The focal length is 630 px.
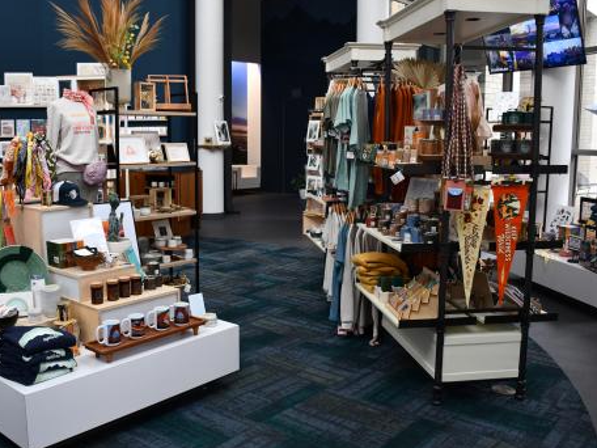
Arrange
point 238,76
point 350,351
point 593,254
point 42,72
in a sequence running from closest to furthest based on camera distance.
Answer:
point 350,351 < point 593,254 < point 42,72 < point 238,76

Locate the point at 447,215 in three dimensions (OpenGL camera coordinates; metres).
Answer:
(0.81, 0.05, -3.50)

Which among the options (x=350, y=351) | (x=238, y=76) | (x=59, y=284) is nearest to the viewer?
(x=59, y=284)

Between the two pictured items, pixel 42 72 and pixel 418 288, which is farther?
pixel 42 72

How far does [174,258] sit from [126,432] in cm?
231

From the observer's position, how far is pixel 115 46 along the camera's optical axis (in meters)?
4.89

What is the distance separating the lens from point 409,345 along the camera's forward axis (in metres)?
4.07

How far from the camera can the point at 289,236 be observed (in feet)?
30.3

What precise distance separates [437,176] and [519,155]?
23.8 inches

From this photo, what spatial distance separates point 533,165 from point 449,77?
69 cm

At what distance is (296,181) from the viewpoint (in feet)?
46.4

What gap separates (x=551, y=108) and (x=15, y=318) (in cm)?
581

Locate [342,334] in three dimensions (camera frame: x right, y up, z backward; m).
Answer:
(0.33, -0.83, -4.78)

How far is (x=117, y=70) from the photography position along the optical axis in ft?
16.2

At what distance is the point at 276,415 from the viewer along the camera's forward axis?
135 inches

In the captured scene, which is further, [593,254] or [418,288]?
[593,254]

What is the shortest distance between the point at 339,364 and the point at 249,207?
8.70m

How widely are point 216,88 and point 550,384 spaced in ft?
26.2

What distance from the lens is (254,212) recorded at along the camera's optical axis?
1192 centimetres

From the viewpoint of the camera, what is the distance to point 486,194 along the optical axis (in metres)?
3.39

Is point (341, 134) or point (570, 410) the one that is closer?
point (570, 410)

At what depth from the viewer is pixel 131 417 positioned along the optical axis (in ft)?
11.0

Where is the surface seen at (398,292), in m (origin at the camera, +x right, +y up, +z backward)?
(0.62, -0.42, -3.93)
